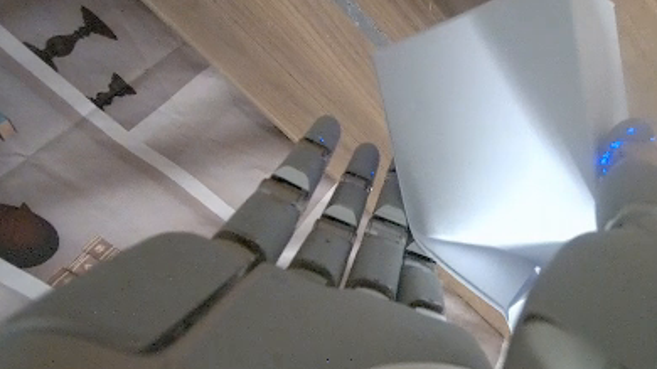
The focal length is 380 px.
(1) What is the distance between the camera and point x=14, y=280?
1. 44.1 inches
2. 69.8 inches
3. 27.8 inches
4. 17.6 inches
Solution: 4
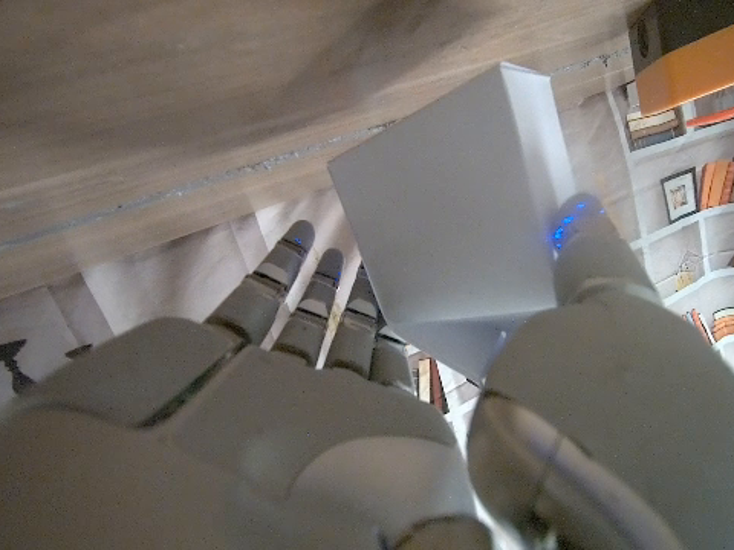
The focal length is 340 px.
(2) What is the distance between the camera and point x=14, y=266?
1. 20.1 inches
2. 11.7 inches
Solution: 2
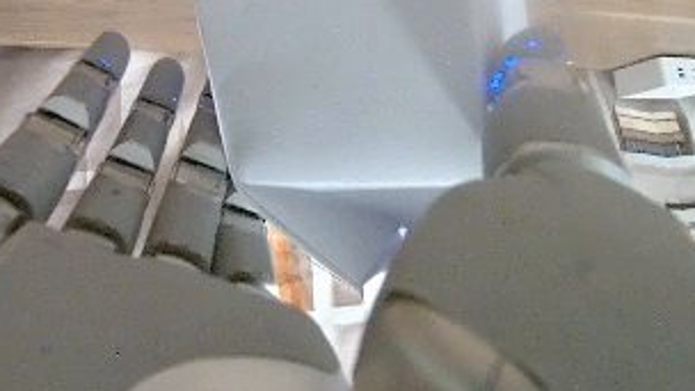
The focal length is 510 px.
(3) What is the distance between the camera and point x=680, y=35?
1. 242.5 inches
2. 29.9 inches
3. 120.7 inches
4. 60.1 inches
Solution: 2
